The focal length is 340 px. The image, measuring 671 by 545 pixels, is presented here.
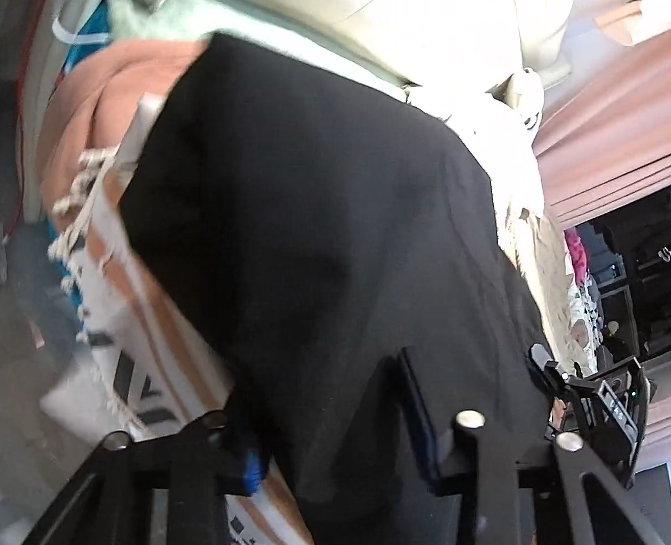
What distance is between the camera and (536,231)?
123.7 cm

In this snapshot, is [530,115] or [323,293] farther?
[530,115]

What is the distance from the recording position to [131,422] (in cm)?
22.5

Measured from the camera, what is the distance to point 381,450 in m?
0.100

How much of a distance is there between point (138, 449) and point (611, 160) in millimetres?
1914

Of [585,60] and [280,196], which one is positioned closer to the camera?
[280,196]

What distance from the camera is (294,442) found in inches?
3.42

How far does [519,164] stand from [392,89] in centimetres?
48.3

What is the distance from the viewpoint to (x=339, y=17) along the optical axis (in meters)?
0.419

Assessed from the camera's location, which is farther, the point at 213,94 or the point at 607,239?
the point at 607,239

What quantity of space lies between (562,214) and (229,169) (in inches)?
71.67

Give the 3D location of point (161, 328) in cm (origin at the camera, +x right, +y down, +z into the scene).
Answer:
(-10.2, 3.3, 18.0)

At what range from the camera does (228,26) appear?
30.0 centimetres

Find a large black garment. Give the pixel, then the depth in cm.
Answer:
[319, 236], 9.5 cm

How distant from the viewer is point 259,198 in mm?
91

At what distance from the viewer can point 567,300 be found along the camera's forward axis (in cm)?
146.8

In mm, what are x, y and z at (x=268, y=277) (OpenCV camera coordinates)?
(-19, 1, 93)

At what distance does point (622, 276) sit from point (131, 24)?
3160mm
